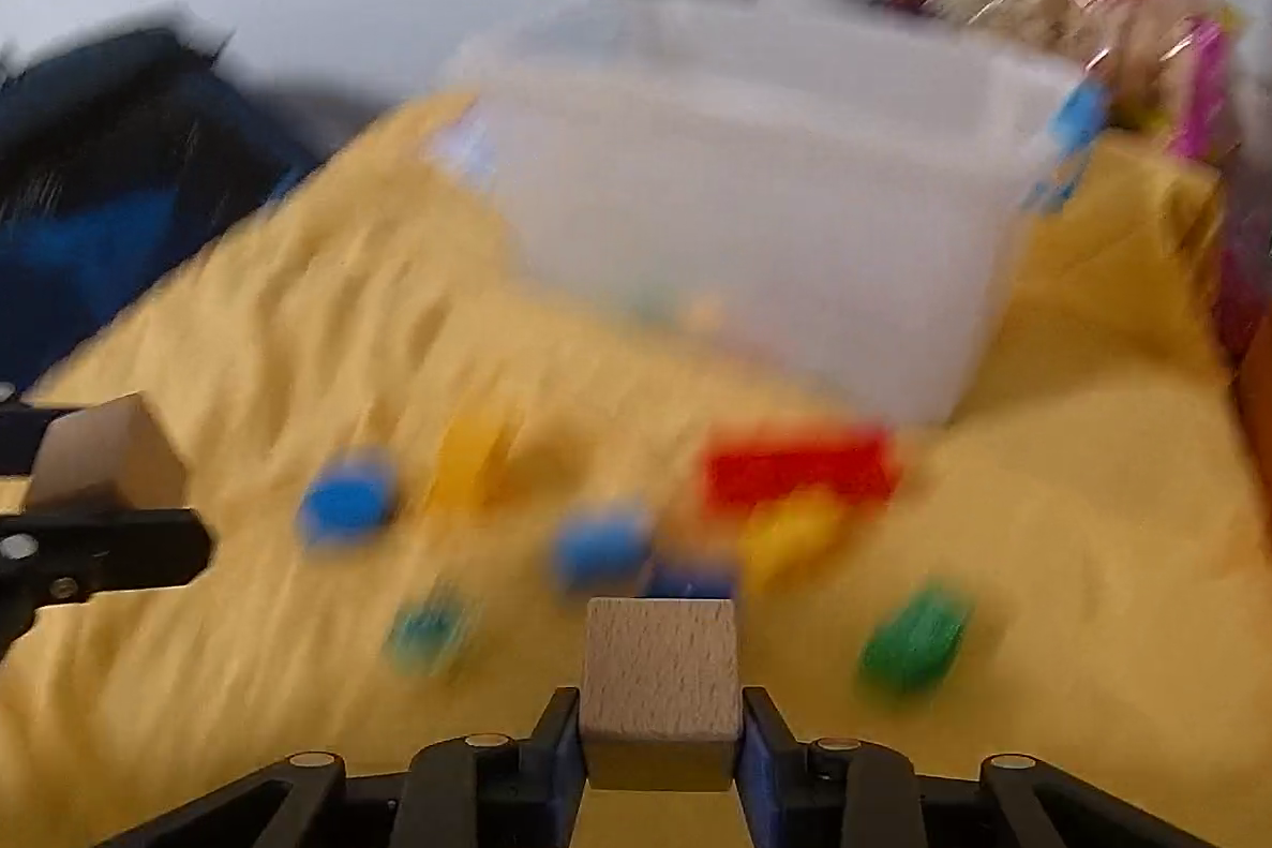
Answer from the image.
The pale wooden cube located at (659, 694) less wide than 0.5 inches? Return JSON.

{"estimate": false}

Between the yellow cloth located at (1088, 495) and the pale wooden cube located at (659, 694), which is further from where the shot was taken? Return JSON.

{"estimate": "yellow cloth"}

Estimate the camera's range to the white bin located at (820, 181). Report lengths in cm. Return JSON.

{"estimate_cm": 26.7}

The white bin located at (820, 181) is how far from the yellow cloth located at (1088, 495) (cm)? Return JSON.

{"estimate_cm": 16.4}

